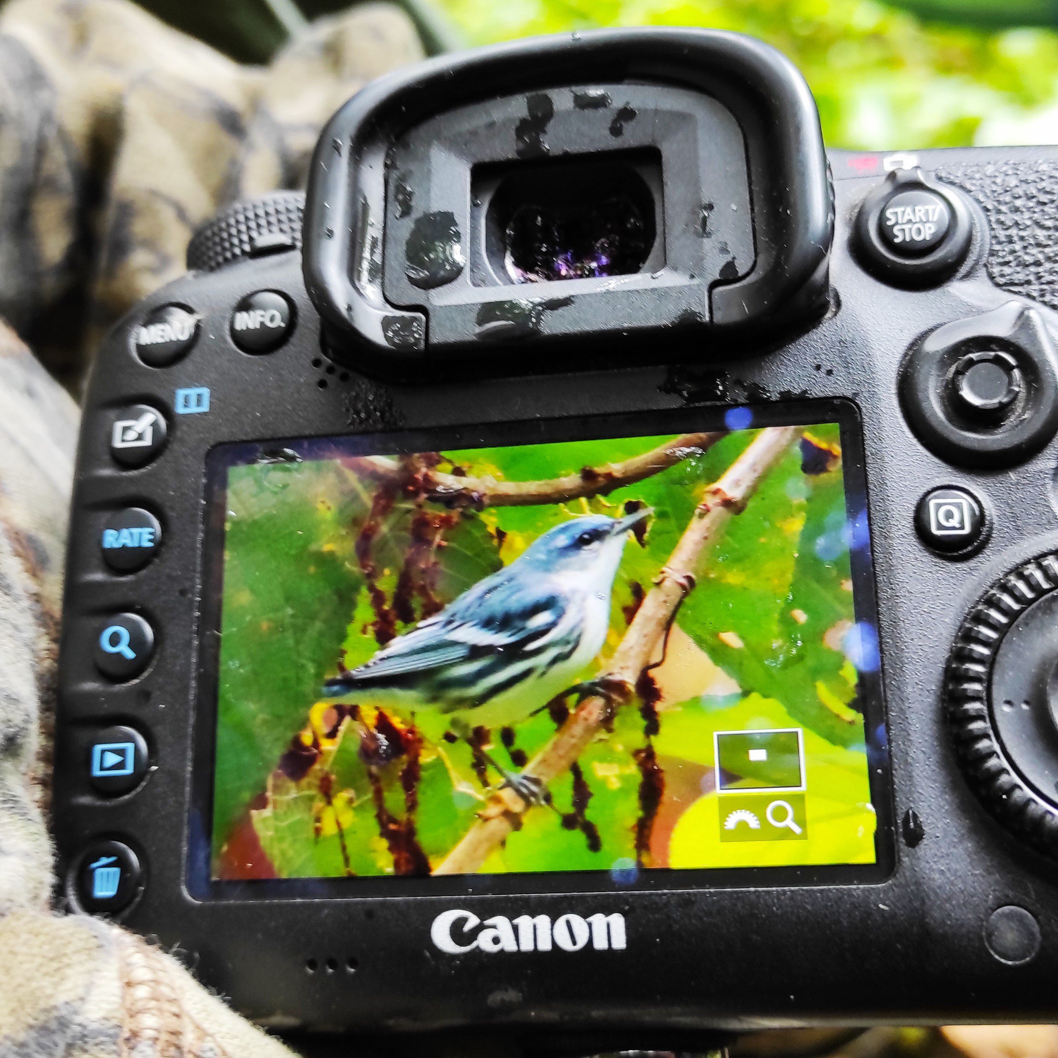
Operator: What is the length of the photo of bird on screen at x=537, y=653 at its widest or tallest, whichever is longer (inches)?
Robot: Estimated 2.6 inches.
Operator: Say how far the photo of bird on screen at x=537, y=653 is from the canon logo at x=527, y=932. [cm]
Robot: Roughly 2.7 centimetres in a straight line.
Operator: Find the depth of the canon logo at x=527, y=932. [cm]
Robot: 15.2 centimetres.
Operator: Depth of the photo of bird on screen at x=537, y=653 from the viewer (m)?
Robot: Roughly 0.157 metres.
